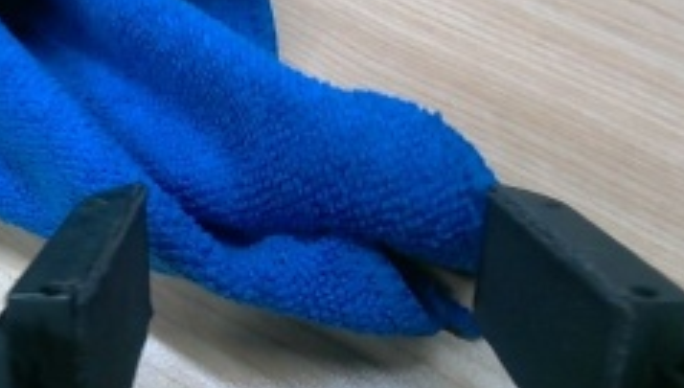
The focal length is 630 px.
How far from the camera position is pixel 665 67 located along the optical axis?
6.82 inches

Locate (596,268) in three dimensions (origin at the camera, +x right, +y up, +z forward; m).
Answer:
(0.029, -0.009, 0.076)

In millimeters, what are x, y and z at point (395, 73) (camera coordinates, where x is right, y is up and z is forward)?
(13, 32, 167)

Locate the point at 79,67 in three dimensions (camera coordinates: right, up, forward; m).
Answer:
(-0.059, 0.028, 0.133)

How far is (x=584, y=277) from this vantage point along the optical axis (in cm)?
7.5

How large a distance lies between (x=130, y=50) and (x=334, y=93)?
0.044 metres

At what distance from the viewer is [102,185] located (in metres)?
0.097

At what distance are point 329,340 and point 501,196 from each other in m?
0.050

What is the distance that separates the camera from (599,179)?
6.00 inches

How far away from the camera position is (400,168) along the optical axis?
9.7 cm

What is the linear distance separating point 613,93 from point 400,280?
9.4 centimetres

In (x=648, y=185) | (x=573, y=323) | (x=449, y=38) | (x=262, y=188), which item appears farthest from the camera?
(x=449, y=38)

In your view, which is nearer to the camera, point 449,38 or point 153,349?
point 153,349

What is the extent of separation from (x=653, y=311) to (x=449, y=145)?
39 millimetres

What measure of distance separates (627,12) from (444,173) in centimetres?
11.8

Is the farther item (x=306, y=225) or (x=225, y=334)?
(x=225, y=334)

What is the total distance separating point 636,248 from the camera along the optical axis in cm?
14.3

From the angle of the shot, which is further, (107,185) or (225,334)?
(225,334)

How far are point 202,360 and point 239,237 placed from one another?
0.032 metres

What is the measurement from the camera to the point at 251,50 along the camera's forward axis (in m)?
0.107

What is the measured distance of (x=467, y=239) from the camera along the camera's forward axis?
0.100m

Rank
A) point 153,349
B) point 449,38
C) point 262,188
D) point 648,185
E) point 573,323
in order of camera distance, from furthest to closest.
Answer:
point 449,38
point 648,185
point 153,349
point 262,188
point 573,323

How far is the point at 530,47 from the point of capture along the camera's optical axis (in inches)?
6.89
